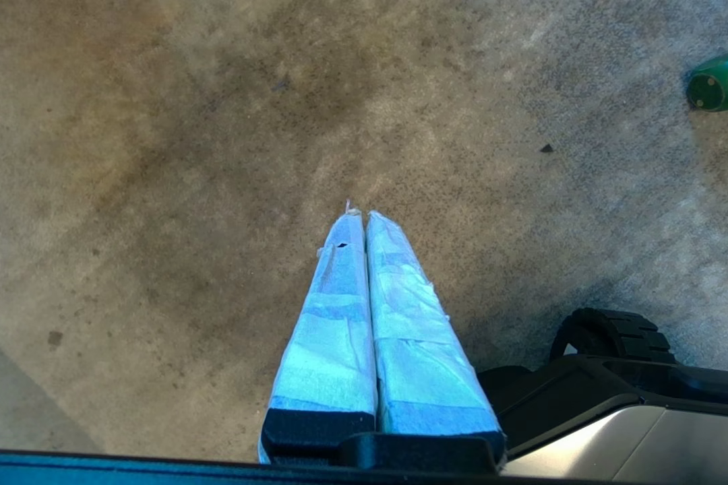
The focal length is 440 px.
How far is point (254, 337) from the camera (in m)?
0.568
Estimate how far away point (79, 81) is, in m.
0.497
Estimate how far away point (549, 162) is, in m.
0.510
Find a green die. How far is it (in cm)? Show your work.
Location: (718, 88)
Edges: (718, 56), (718, 111)
Apparent size = 111 − 56 = 55 px
Physical size ≈ 5.6 cm
Depth = focal length × physical size / apparent size = 440 × 5.6 / 55 = 44.8 cm
